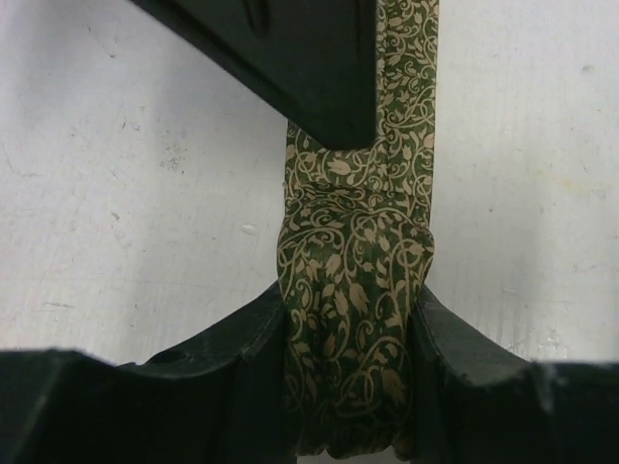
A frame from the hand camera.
How long is a straight line from the fingertips to the fabric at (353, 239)?
A: 0.8 inches
B: 0.2 inches
C: 0.4 inches
D: 1.4 inches
Answer: D
